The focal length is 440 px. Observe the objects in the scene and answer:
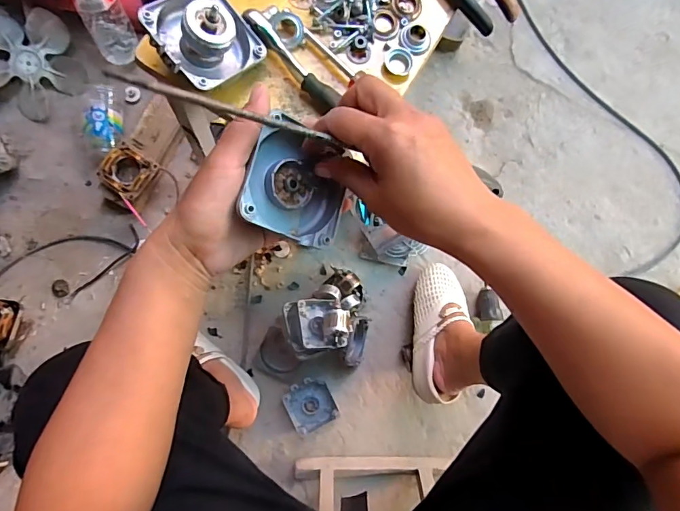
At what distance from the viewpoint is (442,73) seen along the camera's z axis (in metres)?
0.907

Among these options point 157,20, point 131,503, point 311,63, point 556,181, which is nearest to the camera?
point 131,503

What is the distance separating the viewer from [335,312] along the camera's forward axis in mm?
737

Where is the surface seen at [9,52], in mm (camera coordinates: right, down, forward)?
(-583, -357, 779)

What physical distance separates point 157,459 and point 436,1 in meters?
0.488

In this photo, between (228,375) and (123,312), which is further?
(228,375)

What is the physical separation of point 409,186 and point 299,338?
498 mm

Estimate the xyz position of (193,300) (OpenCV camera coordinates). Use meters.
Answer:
(-0.103, 0.031, 0.313)

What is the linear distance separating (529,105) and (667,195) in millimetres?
339

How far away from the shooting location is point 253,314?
0.832m

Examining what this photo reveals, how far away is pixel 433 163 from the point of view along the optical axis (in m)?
0.278

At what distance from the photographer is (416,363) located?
0.762 m

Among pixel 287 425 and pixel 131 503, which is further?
pixel 287 425

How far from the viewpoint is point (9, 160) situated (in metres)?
0.771

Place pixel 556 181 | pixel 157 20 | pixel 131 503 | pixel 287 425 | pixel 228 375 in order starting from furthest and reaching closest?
1. pixel 556 181
2. pixel 287 425
3. pixel 228 375
4. pixel 157 20
5. pixel 131 503

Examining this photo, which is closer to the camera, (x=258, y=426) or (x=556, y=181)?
(x=258, y=426)

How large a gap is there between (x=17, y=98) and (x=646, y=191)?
124.5cm

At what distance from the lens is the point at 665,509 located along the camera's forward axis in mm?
272

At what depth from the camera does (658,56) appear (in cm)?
93.5

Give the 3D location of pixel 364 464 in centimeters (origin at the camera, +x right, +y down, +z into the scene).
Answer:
(4.5, 37.6, 79.7)

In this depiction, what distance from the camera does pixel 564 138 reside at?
2.979 ft

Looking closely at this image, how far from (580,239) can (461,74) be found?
41.5 cm

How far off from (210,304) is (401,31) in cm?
58.4
